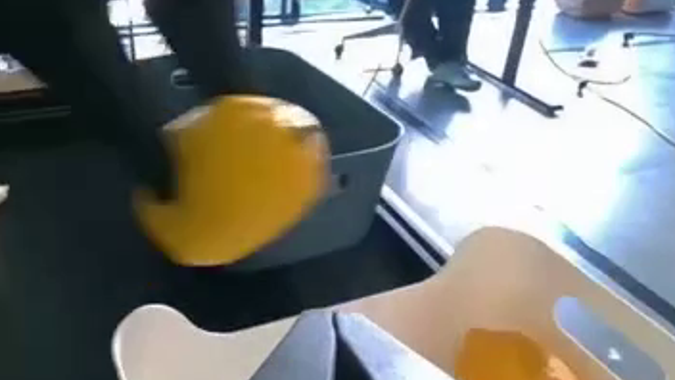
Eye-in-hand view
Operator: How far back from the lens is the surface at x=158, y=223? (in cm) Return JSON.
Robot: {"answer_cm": 19.5}
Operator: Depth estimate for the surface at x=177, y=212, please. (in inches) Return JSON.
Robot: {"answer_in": 7.5}
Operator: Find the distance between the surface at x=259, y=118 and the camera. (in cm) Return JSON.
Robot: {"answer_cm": 18.8}
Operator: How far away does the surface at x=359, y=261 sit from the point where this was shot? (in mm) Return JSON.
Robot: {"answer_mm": 402}
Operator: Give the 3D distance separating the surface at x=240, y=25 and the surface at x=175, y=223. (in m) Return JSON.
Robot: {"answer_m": 0.077}
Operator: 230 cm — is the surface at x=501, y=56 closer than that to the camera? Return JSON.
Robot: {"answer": false}
